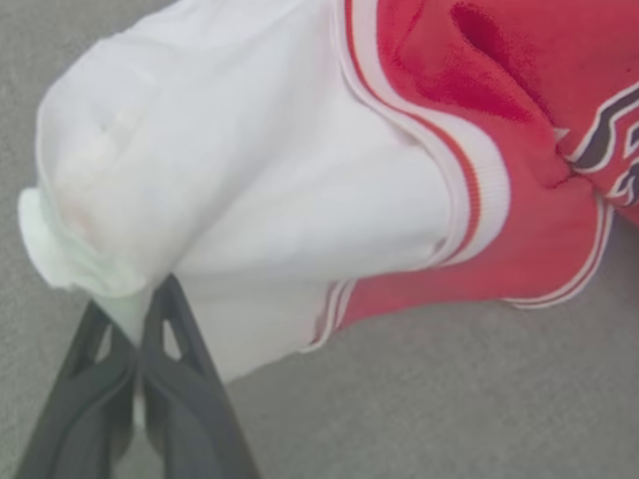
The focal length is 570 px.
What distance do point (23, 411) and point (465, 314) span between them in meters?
0.157

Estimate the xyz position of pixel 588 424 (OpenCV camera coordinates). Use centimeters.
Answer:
(9.0, 6.4, 22.0)

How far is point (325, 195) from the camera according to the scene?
0.402 ft

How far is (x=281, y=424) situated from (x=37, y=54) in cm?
18.1

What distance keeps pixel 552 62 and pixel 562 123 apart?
0.70 inches

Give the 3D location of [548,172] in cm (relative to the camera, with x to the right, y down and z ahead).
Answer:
(5.9, -1.8, 17.1)

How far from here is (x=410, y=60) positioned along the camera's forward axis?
154mm

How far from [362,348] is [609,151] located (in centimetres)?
9.4

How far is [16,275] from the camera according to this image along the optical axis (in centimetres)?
18.0

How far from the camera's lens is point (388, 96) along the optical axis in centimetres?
14.2

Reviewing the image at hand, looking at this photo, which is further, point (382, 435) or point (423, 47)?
point (382, 435)

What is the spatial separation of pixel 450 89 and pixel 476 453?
4.74 inches

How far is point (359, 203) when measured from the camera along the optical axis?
4.92 inches

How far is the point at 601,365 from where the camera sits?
22.9 centimetres

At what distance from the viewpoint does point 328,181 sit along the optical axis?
0.408 feet

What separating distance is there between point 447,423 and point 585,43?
4.78 inches

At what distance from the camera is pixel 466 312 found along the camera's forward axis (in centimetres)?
22.1

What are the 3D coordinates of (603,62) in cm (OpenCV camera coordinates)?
(7.4, -4.7, 17.4)

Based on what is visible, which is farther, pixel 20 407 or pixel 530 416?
pixel 530 416

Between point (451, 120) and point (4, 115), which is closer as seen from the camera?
point (451, 120)

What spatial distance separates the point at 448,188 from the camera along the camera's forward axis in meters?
0.135
